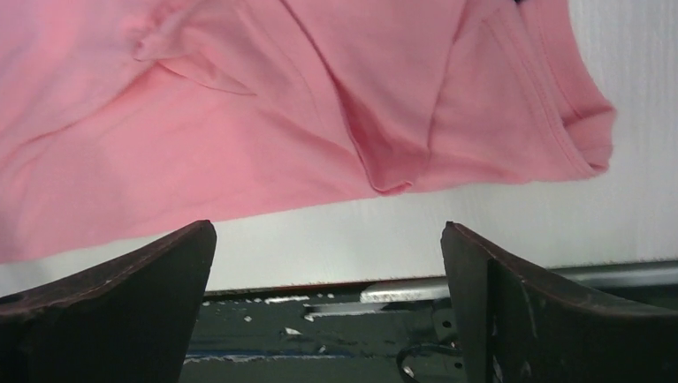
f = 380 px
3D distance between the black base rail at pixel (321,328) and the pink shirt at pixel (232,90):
20.3 cm
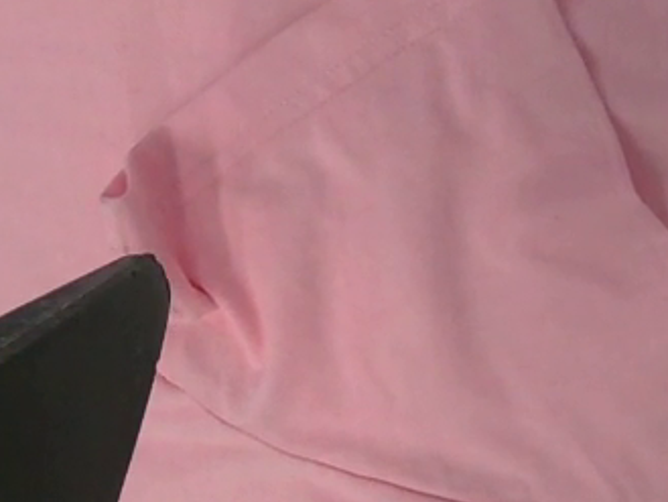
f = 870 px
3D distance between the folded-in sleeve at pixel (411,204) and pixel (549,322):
5.3 cm
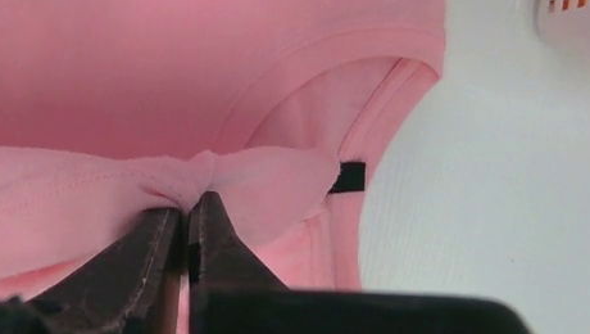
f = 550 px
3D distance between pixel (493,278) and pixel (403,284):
5.5 cm
